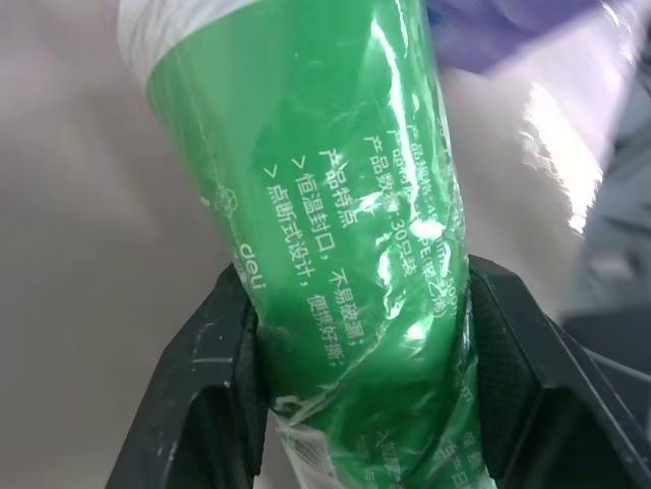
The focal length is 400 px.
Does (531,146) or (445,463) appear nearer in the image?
(445,463)

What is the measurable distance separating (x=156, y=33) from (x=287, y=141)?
26 mm

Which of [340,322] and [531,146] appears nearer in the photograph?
[340,322]

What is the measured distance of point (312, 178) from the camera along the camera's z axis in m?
0.059

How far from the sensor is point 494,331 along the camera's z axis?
66 millimetres

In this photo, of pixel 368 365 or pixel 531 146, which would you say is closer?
pixel 368 365

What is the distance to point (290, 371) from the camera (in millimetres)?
67

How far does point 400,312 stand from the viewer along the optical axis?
0.063 metres

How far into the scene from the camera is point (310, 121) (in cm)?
5.7

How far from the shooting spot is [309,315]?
0.205 feet

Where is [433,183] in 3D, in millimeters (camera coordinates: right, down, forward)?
(18, -10, 65)

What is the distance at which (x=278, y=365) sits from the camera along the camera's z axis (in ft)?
0.224

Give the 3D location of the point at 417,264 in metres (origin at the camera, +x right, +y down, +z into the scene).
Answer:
(0.015, 0.003, 0.064)

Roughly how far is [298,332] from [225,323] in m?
0.012

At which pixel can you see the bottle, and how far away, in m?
[346,204], 0.060 m

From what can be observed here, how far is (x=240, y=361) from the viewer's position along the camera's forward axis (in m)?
0.061

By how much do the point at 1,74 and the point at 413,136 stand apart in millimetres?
88

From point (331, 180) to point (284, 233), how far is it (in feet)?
0.034
